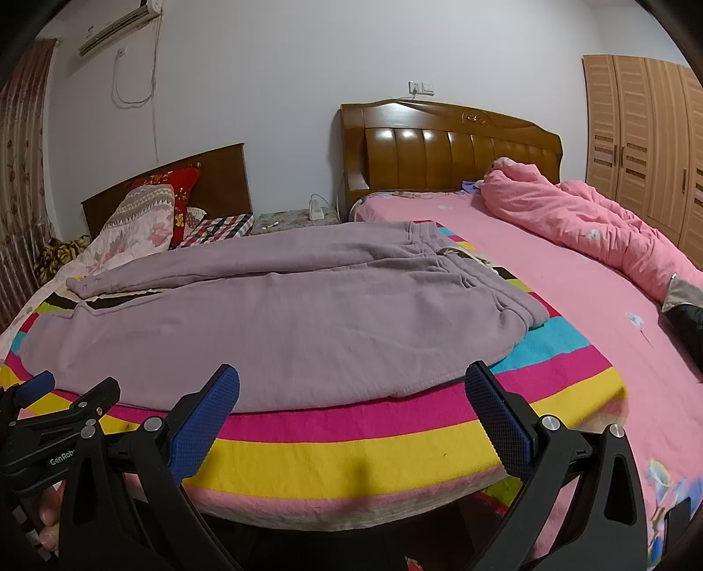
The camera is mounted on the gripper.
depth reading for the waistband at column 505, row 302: 11.1 inches
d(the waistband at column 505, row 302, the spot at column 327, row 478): 10.2 inches
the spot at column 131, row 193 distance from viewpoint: 43.9 inches
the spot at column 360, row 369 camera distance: 9.1 inches
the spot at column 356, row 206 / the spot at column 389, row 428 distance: 51.9 inches
